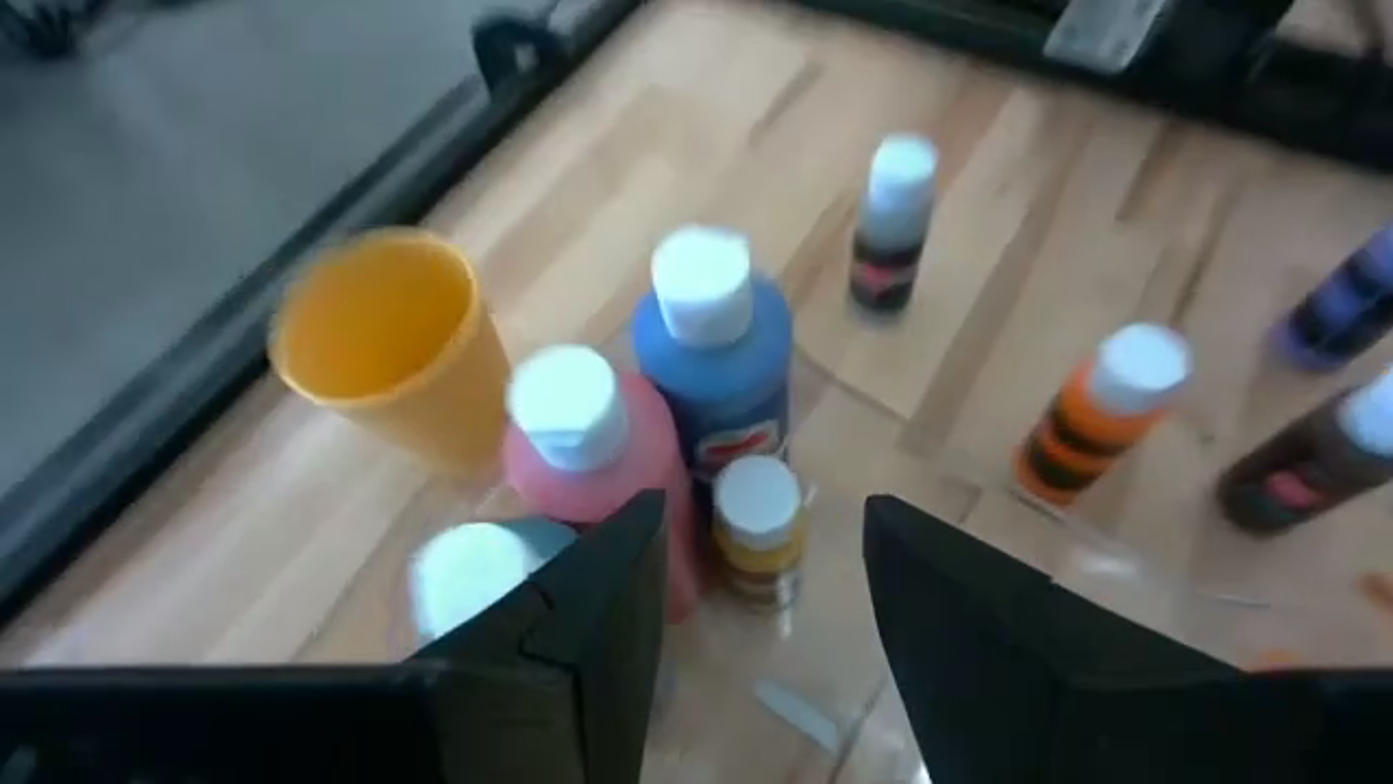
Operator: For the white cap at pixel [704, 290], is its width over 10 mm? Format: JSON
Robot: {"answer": true}
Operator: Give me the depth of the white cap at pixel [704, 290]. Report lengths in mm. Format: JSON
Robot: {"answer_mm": 185}
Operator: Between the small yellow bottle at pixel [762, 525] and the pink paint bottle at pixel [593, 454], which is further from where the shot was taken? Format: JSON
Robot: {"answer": "small yellow bottle"}
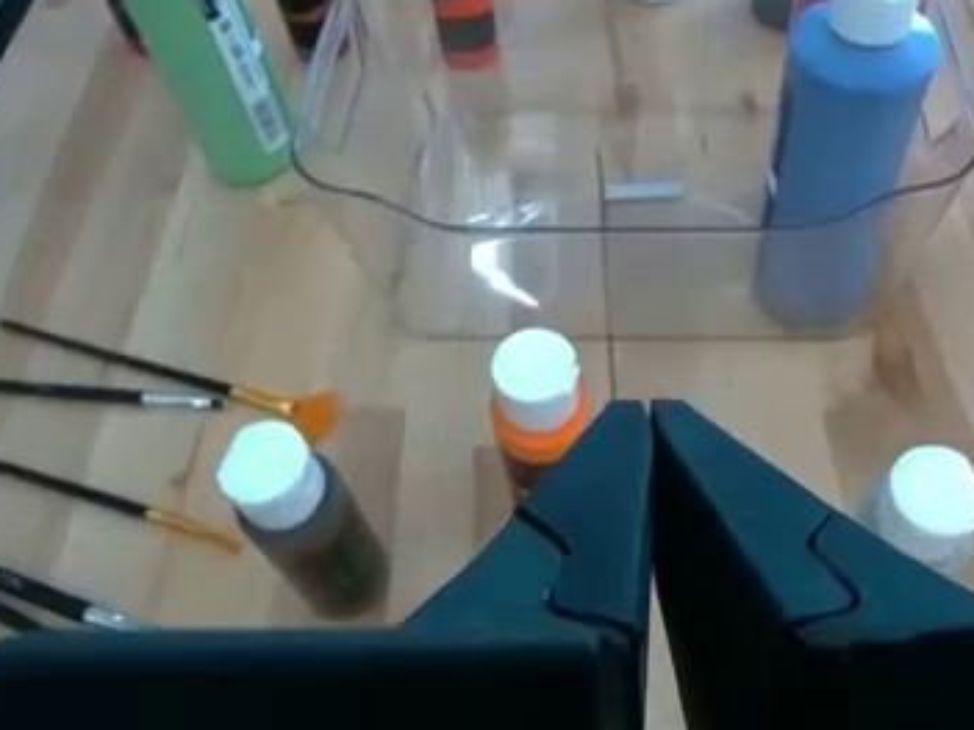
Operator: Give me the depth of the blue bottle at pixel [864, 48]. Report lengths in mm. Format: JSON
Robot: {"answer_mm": 289}
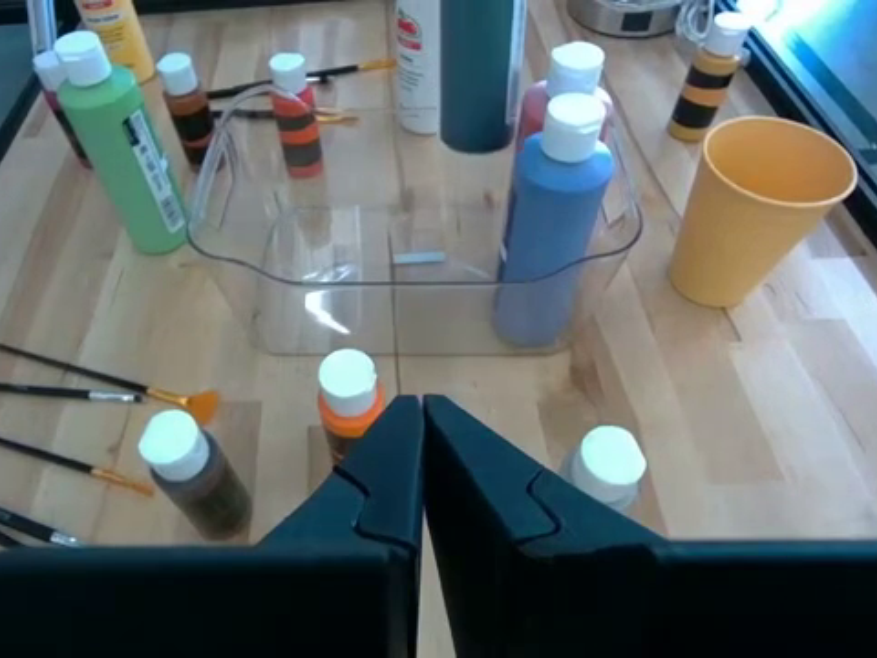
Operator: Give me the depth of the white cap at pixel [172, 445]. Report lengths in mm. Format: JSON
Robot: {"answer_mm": 262}
